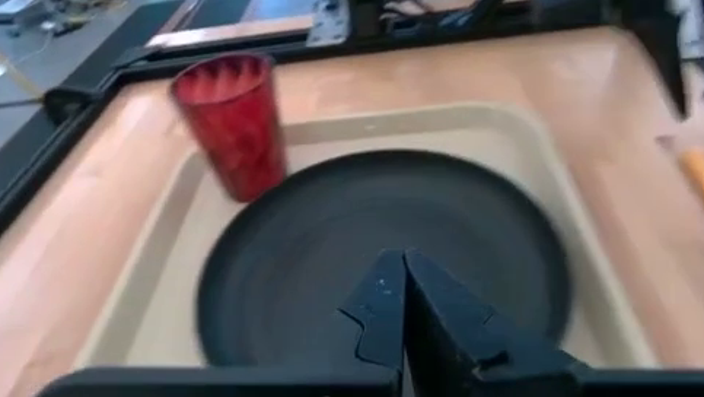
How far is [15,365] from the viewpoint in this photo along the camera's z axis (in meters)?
0.344

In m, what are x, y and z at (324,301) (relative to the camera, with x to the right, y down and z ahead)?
(-0.020, 0.073, 0.335)

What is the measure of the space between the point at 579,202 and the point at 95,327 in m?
0.360

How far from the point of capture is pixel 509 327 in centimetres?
6.9

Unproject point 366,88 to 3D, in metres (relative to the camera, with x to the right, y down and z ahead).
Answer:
(0.018, -0.136, 0.581)

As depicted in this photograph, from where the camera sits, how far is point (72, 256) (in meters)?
0.426

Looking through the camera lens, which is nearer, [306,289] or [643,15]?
[643,15]

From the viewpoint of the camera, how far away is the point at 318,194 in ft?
1.310

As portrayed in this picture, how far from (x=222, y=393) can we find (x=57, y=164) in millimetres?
615

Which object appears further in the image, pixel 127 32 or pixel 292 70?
pixel 127 32

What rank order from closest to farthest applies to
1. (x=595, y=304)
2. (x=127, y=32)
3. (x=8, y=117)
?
(x=595, y=304) < (x=8, y=117) < (x=127, y=32)

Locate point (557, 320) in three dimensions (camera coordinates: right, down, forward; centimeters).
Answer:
(12.1, 7.2, 27.6)

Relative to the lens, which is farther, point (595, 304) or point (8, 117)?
point (8, 117)

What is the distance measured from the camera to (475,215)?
359 mm

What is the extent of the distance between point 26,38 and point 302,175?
4.237 meters

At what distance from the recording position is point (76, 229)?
0.454 meters

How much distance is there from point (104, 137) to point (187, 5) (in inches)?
129.99

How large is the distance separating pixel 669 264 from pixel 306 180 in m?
0.280

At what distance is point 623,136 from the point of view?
44.0 cm

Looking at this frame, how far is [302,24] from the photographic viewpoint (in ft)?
2.500

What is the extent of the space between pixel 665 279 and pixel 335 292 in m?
0.227

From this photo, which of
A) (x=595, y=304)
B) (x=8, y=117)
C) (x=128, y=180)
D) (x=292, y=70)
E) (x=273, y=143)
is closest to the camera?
(x=595, y=304)

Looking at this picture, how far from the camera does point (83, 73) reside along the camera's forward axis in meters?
2.923
